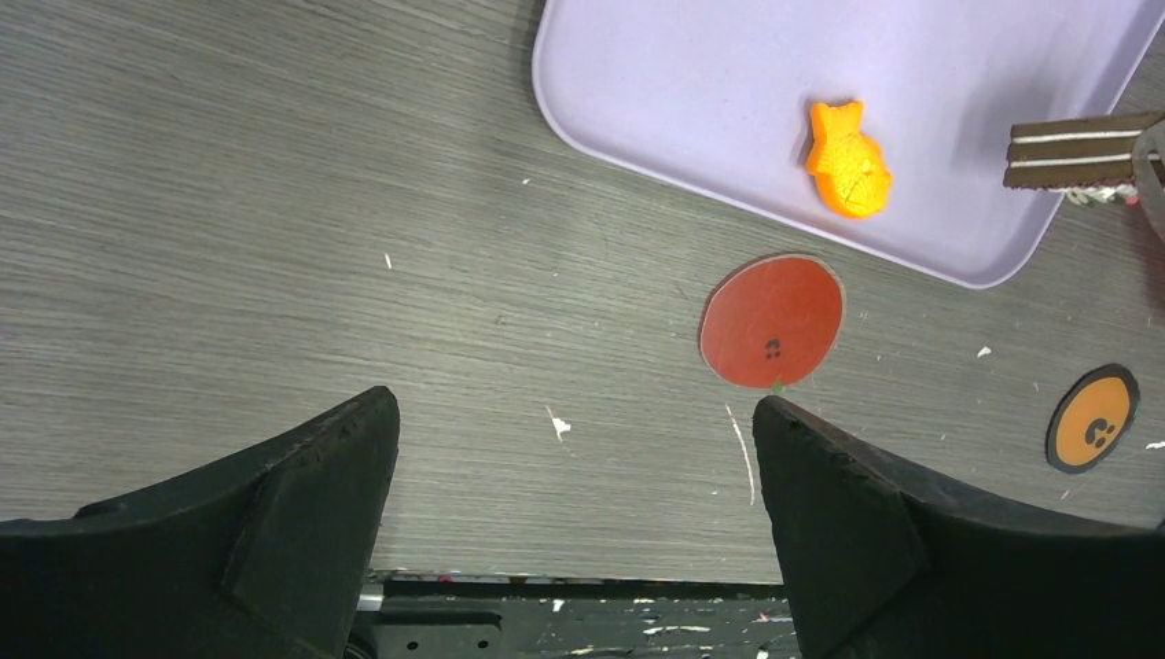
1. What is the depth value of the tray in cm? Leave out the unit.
26.1
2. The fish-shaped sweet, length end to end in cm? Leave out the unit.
6.0
